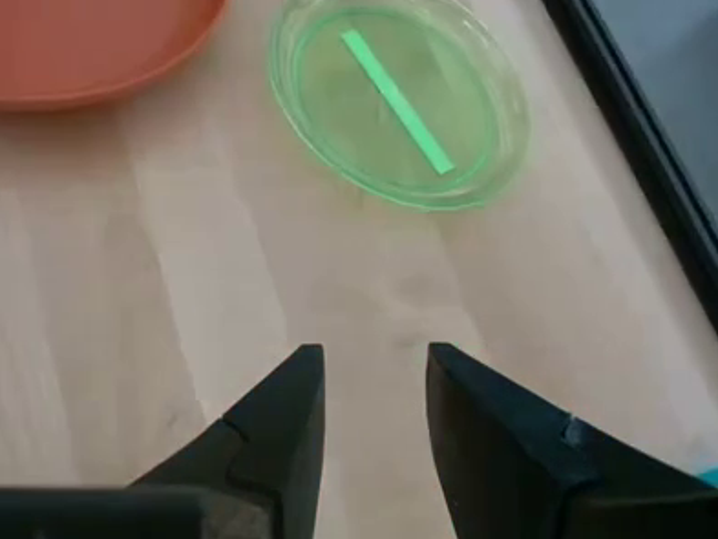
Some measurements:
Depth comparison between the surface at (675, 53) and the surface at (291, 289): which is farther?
The surface at (675, 53).

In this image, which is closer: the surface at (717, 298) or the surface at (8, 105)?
The surface at (8, 105).

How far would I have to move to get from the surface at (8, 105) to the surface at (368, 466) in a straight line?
About 20.6cm.

